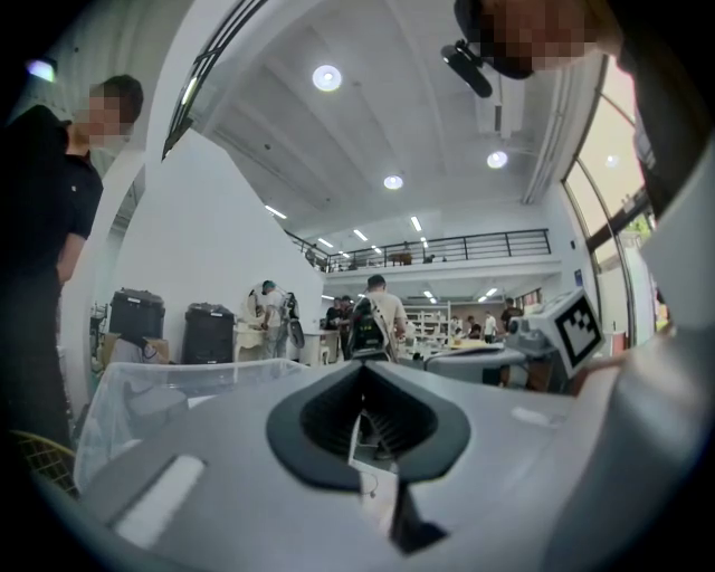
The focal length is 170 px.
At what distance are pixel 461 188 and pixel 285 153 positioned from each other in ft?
22.298

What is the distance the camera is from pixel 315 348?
3346 millimetres

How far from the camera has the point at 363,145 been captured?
4.717 meters

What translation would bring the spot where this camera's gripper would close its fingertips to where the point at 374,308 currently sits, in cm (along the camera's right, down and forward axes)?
(11.7, 17.5, 119.8)

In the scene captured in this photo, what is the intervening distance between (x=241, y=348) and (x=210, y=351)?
736 mm

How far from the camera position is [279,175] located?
230.51 inches

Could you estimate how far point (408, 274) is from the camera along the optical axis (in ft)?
17.338

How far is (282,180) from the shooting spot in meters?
6.120

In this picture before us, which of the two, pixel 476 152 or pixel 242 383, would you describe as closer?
pixel 242 383

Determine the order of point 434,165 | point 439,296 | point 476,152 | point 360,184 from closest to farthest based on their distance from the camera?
point 476,152
point 434,165
point 360,184
point 439,296

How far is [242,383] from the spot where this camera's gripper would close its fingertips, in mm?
647

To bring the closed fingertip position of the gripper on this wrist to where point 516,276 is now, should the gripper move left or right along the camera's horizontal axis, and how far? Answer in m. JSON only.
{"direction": "right", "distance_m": 4.453}

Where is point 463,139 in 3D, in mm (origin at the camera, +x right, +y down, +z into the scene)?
(3200, -4338, 3778)

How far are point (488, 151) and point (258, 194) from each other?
9450 millimetres

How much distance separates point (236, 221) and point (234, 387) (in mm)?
2993

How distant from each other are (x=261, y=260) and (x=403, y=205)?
6394mm

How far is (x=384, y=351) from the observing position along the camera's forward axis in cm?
110.1

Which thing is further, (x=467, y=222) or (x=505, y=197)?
(x=467, y=222)

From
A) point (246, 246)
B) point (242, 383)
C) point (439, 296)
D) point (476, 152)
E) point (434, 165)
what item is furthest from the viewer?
point (439, 296)

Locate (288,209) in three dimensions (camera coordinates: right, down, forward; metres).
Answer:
(-3.554, -3.577, 7.835)

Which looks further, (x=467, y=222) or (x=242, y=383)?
(x=467, y=222)

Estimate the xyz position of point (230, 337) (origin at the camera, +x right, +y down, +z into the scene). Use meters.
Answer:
(-1.587, 0.722, 1.735)

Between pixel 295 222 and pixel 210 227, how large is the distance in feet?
23.954

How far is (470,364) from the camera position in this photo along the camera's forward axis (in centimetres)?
13.6

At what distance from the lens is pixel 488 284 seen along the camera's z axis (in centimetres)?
596.7

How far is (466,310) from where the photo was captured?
7334 mm

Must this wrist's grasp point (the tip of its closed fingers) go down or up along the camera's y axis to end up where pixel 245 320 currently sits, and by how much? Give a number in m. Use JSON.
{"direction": "down", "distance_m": 0.652}
